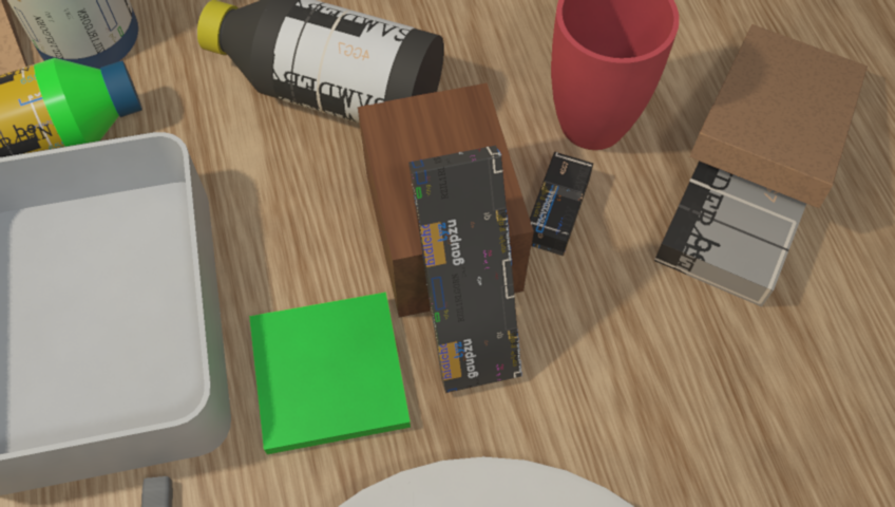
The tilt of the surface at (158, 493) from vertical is 90°.
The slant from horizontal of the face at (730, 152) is 73°.
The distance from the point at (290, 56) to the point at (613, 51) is 0.185 m.
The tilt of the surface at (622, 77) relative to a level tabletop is 89°.
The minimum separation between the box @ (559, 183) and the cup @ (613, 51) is 0.014 m.
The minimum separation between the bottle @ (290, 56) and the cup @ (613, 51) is 0.065 m.
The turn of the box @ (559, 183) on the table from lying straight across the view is 70°.
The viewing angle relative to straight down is 28°.
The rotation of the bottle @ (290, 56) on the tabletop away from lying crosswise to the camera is 20°.
